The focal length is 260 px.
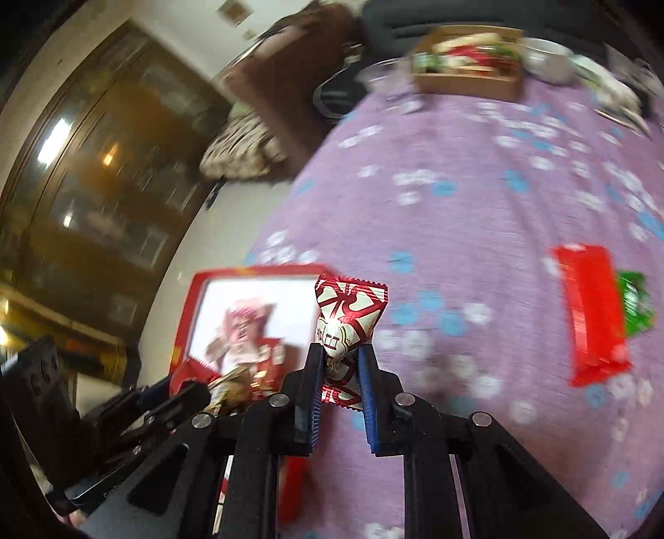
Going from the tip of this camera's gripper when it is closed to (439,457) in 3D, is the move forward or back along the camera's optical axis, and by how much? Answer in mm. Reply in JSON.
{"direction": "back", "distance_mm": 76}

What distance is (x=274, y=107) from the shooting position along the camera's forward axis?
982mm

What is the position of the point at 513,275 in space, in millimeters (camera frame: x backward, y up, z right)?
(-171, 7, 141)

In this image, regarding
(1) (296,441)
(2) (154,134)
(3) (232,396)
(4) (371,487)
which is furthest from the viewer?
(2) (154,134)

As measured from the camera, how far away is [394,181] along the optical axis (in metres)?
0.26

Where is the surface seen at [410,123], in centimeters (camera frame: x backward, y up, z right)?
(-28.6, 21.9, 9.8)

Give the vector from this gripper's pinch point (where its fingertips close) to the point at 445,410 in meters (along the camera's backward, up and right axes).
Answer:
(-0.034, -0.058, 0.079)

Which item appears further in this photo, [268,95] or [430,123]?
[268,95]

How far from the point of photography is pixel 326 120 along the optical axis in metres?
1.14

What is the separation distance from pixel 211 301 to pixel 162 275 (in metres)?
2.78

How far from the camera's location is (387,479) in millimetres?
158

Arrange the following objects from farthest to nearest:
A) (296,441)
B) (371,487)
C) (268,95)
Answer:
1. (268,95)
2. (371,487)
3. (296,441)

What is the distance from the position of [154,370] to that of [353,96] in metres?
2.69

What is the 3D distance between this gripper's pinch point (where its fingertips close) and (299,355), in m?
0.12

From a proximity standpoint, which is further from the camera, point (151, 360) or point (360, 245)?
point (151, 360)

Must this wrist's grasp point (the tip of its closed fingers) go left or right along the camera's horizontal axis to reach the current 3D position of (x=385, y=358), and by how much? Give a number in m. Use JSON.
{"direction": "right", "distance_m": 0.038}

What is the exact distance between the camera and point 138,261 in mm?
2170

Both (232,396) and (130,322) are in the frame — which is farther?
(130,322)

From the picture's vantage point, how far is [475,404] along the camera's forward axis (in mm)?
154

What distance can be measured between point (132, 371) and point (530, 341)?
328.2 centimetres

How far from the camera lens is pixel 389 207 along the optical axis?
0.836ft

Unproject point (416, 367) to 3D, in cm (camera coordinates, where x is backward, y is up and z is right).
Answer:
(-18.8, -6.5, 6.2)

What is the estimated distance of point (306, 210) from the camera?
1.019 ft

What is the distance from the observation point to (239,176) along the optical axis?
6.130ft

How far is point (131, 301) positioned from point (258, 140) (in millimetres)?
2278

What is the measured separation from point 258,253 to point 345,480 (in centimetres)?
28.2

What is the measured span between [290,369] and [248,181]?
88.94 inches
